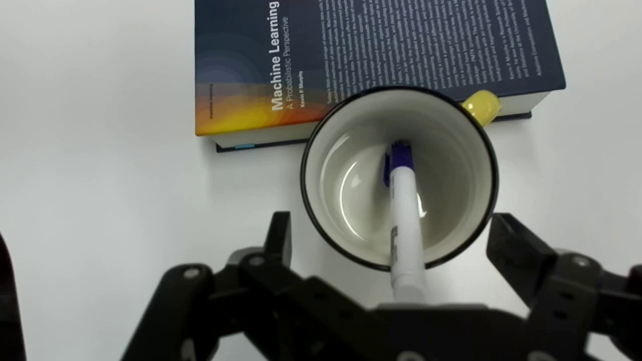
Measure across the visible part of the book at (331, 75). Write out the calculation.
Physical span ≈ 23.8 cm
Edge pixels: (195, 75), (563, 75)
Span in pixels = 563 - 195 = 368 px
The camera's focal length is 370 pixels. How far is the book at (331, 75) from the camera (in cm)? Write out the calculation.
Depth = focal length · physical span / span in pixels = 370 · 23.8 / 368 = 23.9 cm
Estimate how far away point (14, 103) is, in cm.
32.9
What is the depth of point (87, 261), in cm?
29.0
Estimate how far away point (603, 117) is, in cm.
25.8
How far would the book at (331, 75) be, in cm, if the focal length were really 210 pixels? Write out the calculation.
Depth = focal length · physical span / span in pixels = 210 · 23.8 / 368 = 13.6 cm
